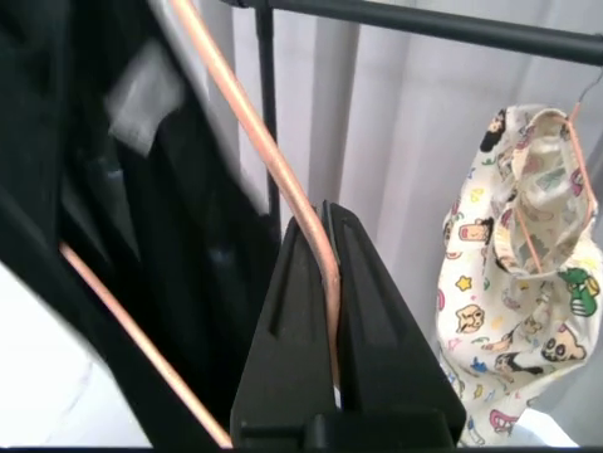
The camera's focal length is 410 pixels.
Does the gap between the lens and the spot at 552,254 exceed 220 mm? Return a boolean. true
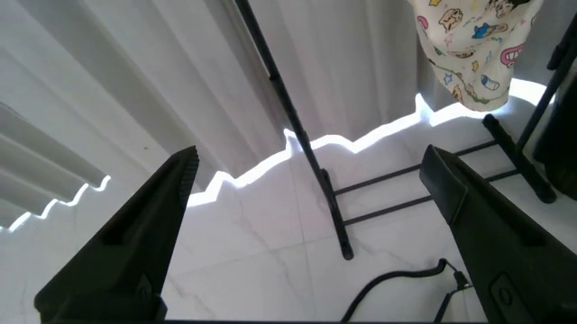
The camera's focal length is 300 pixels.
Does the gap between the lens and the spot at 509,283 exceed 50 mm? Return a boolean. true
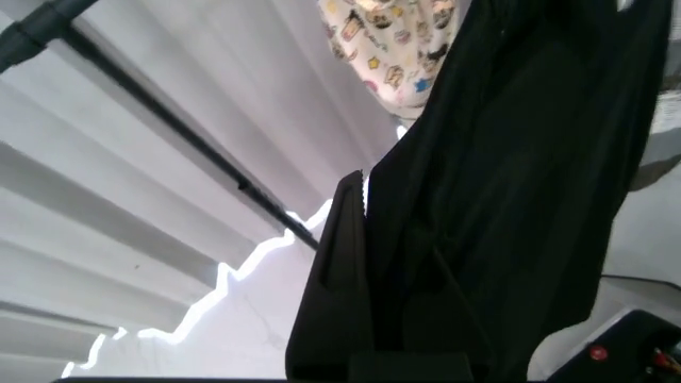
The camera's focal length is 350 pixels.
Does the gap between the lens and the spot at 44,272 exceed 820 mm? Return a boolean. true
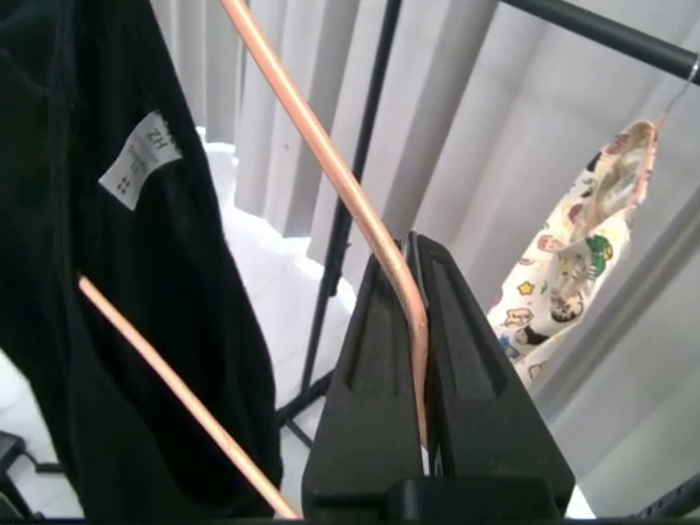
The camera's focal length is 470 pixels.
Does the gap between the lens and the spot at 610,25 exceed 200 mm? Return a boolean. true
